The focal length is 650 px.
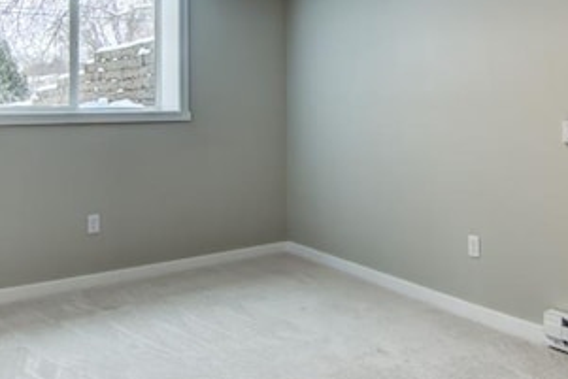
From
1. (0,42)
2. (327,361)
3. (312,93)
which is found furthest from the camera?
(312,93)

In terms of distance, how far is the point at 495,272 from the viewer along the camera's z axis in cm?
357

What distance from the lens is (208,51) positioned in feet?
15.5

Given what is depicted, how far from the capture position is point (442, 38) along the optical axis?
147 inches

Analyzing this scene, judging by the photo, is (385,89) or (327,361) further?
(385,89)

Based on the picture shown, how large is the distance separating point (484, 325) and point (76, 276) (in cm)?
257

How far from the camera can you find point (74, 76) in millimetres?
4300

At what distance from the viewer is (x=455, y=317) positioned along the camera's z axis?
373 centimetres

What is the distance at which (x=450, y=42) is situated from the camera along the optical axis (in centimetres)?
368

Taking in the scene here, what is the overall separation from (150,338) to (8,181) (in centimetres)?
142

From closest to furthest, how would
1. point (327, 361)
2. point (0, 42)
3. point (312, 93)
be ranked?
point (327, 361), point (0, 42), point (312, 93)

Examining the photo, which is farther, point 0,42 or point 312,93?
point 312,93

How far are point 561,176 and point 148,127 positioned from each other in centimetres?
273

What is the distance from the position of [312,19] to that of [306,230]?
63.6 inches

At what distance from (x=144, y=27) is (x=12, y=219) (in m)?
1.58

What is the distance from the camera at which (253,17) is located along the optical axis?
4.92m

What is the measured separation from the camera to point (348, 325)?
362 centimetres

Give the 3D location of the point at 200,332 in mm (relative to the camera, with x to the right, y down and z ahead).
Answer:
(-428, 736, 3545)

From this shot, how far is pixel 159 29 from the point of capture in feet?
15.5

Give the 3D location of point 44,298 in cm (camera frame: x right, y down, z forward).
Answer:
(-147, 66, 421)

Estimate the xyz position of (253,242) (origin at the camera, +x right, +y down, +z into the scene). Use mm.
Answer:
(-228, 396, 5155)

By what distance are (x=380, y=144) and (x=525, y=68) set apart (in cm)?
122
